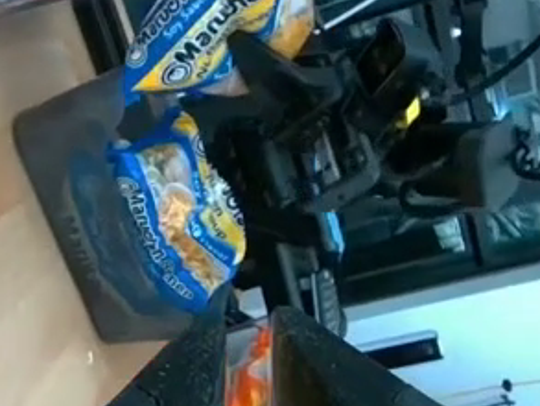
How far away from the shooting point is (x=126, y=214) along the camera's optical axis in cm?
37.4

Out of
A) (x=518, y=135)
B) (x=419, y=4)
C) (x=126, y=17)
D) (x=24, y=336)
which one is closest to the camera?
(x=24, y=336)

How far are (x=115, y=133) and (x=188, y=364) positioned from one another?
303 mm

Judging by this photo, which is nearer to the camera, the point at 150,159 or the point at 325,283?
the point at 150,159

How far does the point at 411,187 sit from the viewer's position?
46.7 cm

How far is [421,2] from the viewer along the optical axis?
3.769 ft

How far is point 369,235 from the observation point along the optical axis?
12.737ft

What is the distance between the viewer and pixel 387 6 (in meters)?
1.14

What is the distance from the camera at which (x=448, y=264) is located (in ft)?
11.99

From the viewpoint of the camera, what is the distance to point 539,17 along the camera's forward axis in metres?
3.47

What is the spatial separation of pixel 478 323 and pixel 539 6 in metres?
1.74

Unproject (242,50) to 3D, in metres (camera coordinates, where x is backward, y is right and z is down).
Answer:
(-0.395, -0.020, -0.099)

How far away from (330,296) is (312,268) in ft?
0.36

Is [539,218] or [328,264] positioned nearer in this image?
[328,264]

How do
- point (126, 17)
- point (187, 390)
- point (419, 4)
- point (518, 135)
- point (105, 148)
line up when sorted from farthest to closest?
point (419, 4), point (126, 17), point (518, 135), point (105, 148), point (187, 390)

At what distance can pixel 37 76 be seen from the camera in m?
0.43

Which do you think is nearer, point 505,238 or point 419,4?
point 419,4

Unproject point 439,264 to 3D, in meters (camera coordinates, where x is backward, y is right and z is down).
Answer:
(-3.668, 0.980, 0.368)

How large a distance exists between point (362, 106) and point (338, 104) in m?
0.02

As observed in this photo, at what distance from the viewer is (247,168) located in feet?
1.88

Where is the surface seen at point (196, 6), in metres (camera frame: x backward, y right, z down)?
(-0.371, -0.047, -0.121)

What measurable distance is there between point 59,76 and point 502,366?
3.23m

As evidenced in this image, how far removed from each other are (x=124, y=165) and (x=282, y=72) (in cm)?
12.6
